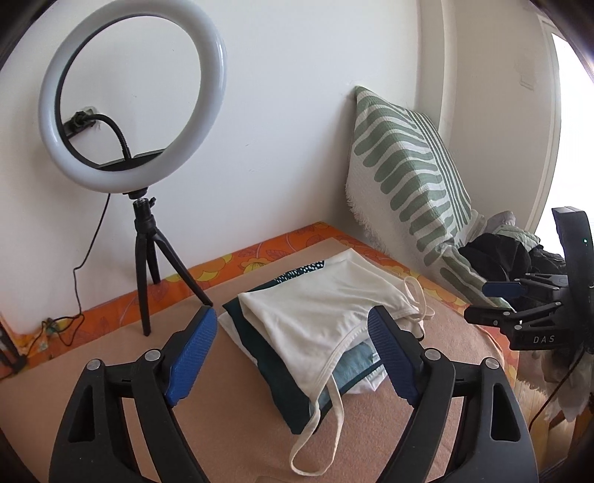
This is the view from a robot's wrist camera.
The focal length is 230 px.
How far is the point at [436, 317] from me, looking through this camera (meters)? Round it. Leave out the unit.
0.36

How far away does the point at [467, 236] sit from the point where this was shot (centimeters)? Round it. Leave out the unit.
71

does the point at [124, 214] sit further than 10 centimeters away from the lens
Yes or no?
Yes.

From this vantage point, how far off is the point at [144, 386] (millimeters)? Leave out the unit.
53

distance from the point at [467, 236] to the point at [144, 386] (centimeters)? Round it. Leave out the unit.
100

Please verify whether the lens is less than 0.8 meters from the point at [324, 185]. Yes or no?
Yes.

